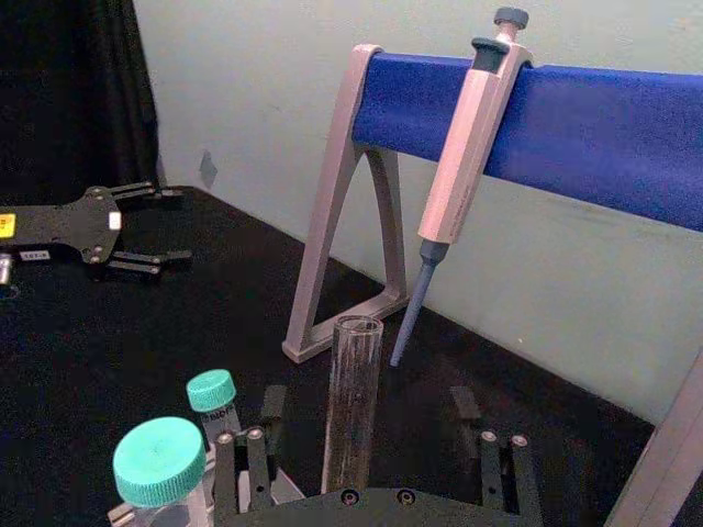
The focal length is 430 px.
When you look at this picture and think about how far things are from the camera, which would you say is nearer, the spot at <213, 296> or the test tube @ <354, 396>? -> The test tube @ <354, 396>
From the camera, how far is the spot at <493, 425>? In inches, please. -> ~13.8 in
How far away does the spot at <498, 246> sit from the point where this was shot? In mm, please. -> ~421 mm
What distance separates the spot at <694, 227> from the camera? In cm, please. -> ~20.1 cm
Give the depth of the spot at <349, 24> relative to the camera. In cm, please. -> ~46.9 cm
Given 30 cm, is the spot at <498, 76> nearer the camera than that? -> Yes
